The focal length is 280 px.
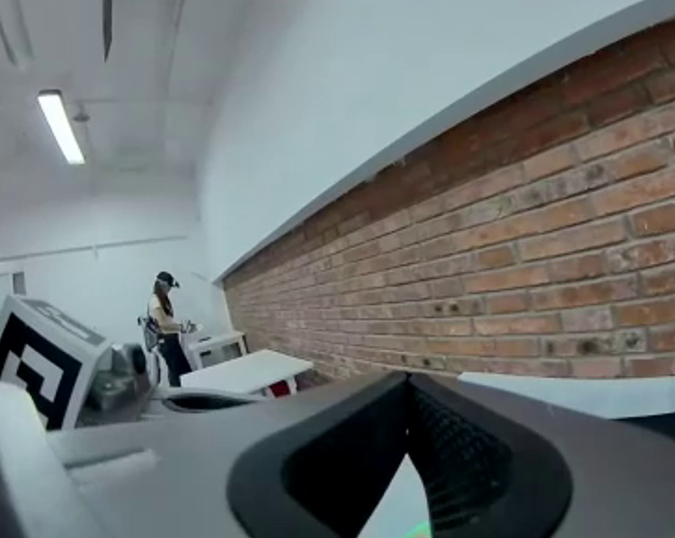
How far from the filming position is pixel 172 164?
393.6 centimetres

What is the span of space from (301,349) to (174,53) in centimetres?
253.8

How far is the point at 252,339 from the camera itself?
117.22 inches

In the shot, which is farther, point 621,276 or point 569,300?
point 569,300

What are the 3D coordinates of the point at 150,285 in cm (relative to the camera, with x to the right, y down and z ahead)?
(-261.0, 27.0, 378.5)

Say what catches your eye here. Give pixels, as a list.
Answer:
- person [161, 321]
- black box [655, 425]

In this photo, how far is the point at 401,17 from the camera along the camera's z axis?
0.525m

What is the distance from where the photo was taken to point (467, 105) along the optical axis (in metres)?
0.479

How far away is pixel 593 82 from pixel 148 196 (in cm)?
486.3

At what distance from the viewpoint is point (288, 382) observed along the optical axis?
1345 millimetres

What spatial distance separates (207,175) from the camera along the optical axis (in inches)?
122.99

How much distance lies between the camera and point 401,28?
0.534 meters

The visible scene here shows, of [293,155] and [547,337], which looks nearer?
[547,337]

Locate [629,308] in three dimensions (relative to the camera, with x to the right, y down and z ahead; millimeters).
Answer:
(538, 94, 355)

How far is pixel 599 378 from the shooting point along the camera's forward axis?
420 mm

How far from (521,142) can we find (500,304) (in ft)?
1.273

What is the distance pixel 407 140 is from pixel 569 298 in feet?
1.739

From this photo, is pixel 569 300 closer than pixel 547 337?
Yes
